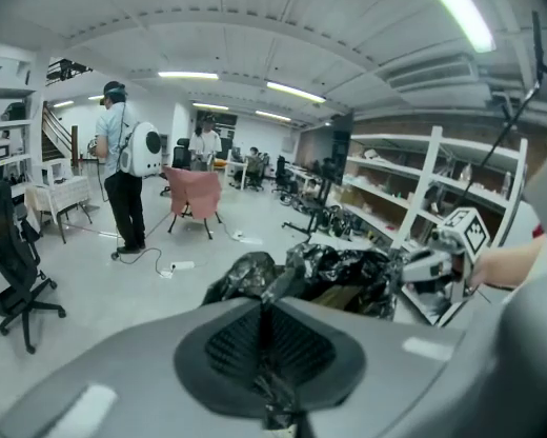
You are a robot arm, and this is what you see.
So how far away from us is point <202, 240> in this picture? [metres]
Estimated at 1.874 m.
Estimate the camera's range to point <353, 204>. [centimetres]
I'd estimate 292.2 cm.
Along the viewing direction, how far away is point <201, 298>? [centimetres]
I'd estimate 112.9 cm.
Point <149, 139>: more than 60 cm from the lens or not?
Yes
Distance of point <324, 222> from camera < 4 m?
Yes
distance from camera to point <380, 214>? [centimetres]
273.6 cm or so.
